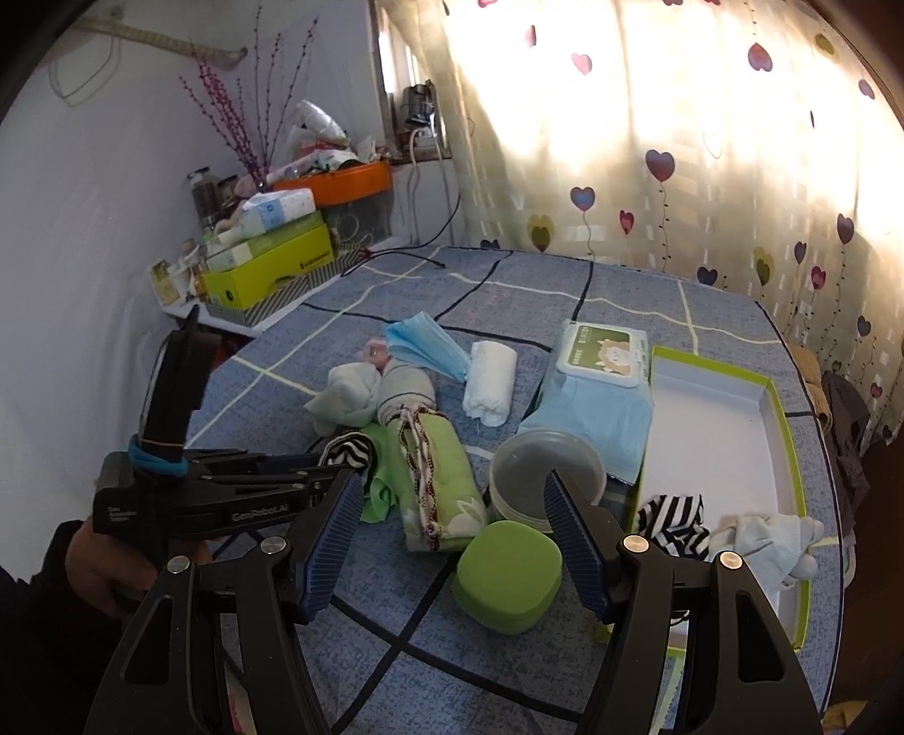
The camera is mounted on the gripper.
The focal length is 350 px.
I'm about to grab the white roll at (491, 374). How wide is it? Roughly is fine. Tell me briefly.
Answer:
I'd say 42mm.
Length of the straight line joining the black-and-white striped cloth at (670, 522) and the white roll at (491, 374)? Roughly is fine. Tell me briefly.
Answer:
approx 201mm
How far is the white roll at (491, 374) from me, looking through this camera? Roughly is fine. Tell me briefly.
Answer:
319mm from the camera.
